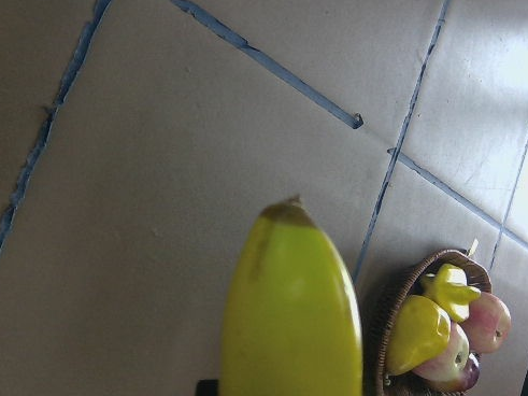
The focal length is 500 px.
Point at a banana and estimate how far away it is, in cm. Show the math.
Position in the image: (291, 341)
Opposite edges: (228, 297), (354, 297)
Size in the image = 354 − 228 = 126 px
Actual size ≈ 3.8 cm
Distance from the camera = focal length × actual size / size in the image = 500 × 3.8 / 126 = 15.1 cm
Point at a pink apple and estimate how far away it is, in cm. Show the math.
Position in the image: (488, 325)
Opposite edges: (474, 351), (498, 298)
Size in the image = √((498 − 474)² + (351 − 298)²) = 58 px
Actual size ≈ 8.0 cm
Distance from the camera = focal length × actual size / size in the image = 500 × 8.0 / 58 = 69.0 cm
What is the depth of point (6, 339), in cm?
31.4
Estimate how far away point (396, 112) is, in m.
0.578
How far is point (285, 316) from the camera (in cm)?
14.2
